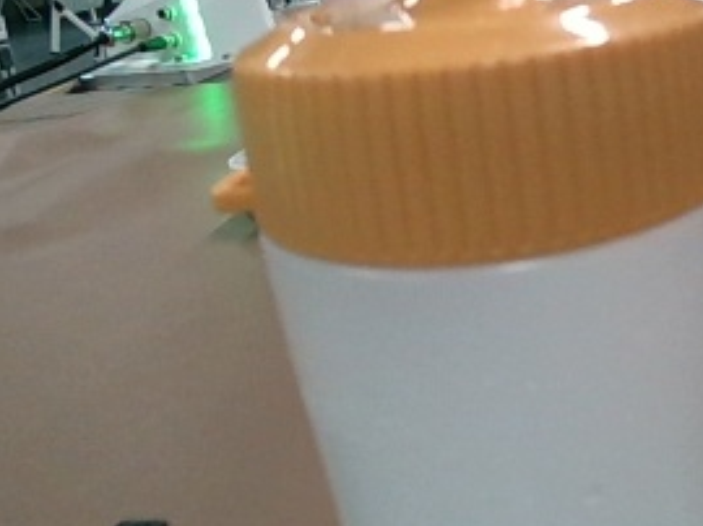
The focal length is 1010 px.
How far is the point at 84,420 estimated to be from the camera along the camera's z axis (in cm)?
39.4

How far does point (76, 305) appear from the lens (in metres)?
0.512

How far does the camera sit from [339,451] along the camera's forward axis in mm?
107

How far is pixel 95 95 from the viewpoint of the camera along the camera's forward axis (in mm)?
1156

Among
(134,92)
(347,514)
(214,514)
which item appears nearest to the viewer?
(347,514)

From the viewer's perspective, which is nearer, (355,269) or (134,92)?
(355,269)

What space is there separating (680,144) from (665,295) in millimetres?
14

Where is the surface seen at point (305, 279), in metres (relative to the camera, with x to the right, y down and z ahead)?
(-0.004, 0.001, 0.098)

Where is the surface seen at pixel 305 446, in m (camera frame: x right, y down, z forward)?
(-0.013, 0.060, 0.345)

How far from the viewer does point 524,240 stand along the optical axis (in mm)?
85

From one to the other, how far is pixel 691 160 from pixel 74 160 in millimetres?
792

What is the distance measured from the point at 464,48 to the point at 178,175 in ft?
2.154

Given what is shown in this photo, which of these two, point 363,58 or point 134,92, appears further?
point 134,92

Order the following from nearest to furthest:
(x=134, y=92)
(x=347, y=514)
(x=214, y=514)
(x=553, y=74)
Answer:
(x=553, y=74) → (x=347, y=514) → (x=214, y=514) → (x=134, y=92)

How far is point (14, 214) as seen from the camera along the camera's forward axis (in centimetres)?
69.4

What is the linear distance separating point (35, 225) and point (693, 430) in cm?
61.2

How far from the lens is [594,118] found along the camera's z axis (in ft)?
0.271

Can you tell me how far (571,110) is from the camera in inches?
3.23

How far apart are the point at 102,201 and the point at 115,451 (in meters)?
0.354

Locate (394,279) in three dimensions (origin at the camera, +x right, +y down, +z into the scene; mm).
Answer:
(4, 1, 90)

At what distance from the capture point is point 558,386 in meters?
0.091

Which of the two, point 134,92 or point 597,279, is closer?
point 597,279
